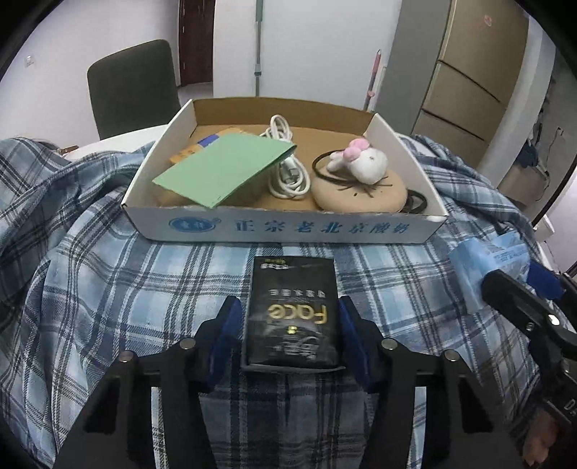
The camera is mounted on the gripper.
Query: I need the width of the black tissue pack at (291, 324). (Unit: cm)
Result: 4.7 centimeters
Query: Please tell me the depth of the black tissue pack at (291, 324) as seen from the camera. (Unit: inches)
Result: 4.1 inches
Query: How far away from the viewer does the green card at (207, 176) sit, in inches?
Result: 5.3 inches
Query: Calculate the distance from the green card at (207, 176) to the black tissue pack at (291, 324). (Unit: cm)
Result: 10.5 centimeters
